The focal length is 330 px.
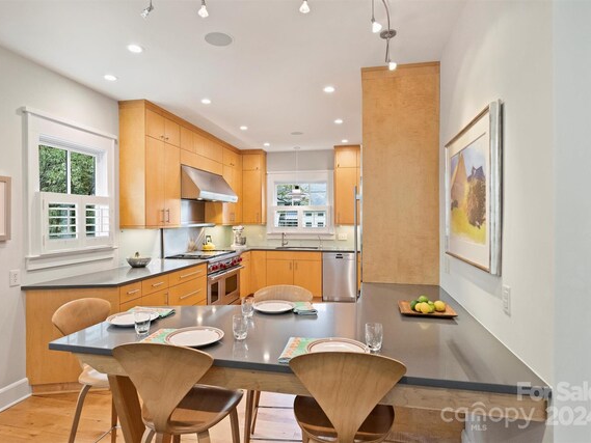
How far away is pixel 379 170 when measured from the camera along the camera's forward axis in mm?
2711

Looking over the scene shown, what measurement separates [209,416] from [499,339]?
1.34m

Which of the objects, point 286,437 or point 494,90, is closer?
point 494,90

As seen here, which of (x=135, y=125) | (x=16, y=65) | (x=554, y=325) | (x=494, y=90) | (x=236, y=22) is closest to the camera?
(x=554, y=325)

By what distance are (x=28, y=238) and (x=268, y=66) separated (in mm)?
2430

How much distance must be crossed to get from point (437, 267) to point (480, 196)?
1.10 m

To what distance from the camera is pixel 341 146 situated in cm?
588

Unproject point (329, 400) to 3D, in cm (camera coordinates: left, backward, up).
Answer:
(-12, -116, -64)

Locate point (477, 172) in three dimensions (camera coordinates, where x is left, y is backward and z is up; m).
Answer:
(-0.96, -1.73, 0.26)

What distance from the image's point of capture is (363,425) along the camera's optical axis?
1.38m

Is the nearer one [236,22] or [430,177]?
[236,22]

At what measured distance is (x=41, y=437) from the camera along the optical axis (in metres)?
2.14

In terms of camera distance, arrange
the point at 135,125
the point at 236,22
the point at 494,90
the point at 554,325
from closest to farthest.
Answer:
the point at 554,325
the point at 494,90
the point at 236,22
the point at 135,125

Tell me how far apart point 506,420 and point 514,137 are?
3.88 feet

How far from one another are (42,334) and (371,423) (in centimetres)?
271

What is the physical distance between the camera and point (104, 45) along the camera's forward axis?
7.83 feet

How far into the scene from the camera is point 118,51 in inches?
97.8

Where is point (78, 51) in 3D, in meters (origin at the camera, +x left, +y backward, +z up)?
(1.67, -2.49, 1.31)

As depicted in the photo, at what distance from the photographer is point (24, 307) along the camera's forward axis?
2.61 metres

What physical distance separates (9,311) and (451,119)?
3.61 metres

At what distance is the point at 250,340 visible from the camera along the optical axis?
1524mm

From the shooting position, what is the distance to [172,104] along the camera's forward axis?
12.0ft

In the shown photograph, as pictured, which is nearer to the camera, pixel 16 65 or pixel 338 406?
pixel 338 406
